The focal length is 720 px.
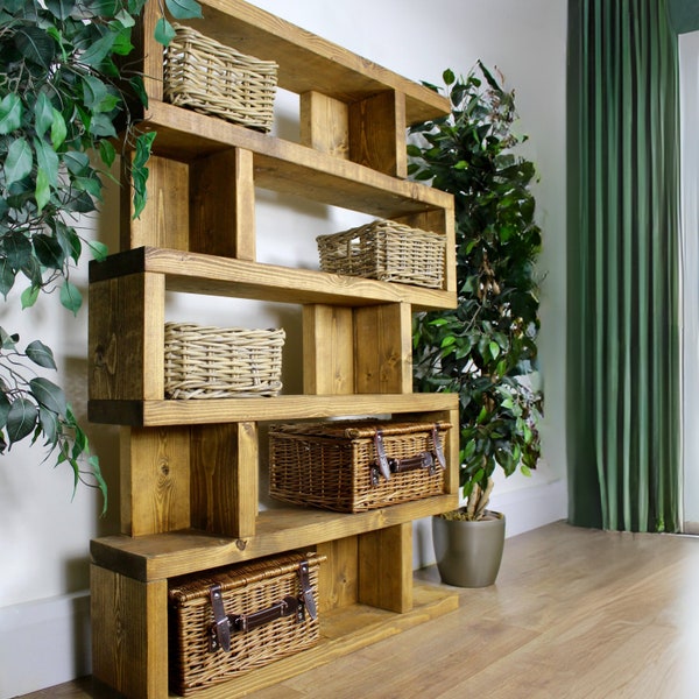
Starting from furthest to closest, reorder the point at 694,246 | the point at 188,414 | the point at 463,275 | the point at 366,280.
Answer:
the point at 694,246 > the point at 463,275 > the point at 366,280 > the point at 188,414

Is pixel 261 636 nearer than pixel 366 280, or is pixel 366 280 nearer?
pixel 261 636

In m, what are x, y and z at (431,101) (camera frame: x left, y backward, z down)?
(-0.24, -2.08, -0.71)

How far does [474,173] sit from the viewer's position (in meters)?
2.32

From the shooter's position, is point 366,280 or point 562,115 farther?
point 562,115

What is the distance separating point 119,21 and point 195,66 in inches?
12.3

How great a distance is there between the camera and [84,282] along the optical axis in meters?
1.63

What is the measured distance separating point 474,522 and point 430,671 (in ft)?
2.25

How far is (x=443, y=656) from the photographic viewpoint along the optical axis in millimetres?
1630

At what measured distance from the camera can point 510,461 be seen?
88.4 inches

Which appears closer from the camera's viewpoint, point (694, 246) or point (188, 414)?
point (188, 414)

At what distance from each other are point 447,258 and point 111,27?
118cm

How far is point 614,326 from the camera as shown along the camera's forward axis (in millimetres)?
2994

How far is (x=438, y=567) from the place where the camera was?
2.24m

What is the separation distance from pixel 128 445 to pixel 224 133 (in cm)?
68

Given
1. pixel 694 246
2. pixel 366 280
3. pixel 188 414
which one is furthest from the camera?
pixel 694 246

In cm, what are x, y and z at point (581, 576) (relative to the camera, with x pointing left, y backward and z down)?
(-74, -230, 72)

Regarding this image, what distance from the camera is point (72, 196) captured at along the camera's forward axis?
1.21 metres

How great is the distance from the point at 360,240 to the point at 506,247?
692 mm

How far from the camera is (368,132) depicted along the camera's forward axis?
202 cm

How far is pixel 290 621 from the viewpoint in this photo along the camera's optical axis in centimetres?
158

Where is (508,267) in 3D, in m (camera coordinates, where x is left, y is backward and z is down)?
(-0.53, -2.42, -0.27)

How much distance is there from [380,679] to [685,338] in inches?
79.8
